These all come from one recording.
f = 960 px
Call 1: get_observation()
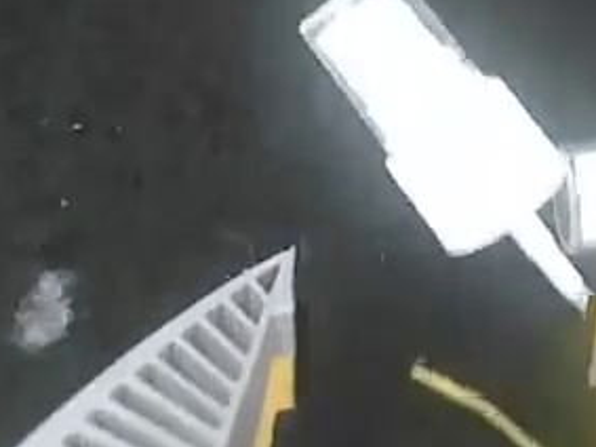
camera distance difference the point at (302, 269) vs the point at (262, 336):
4.9 centimetres.
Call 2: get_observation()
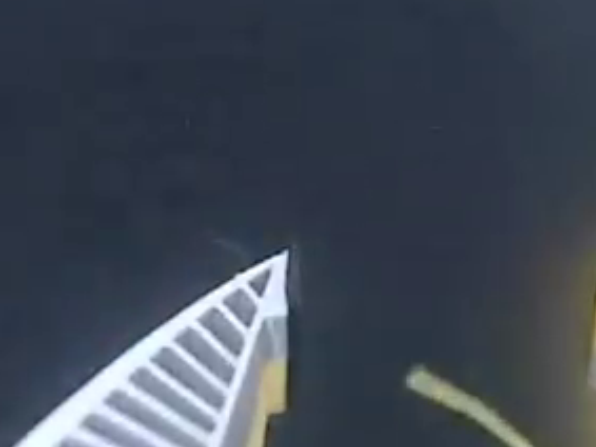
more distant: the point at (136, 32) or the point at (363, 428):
The point at (136, 32).
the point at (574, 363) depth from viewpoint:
23.8 centimetres.
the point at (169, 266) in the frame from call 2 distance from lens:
21.7 centimetres.
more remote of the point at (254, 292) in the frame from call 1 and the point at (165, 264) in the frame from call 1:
The point at (165, 264) in the frame from call 1.
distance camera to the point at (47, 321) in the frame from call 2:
20.2 centimetres.
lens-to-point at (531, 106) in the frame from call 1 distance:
15.5 centimetres.
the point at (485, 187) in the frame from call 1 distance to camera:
13.8 centimetres.
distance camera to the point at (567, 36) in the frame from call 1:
15.2 centimetres.
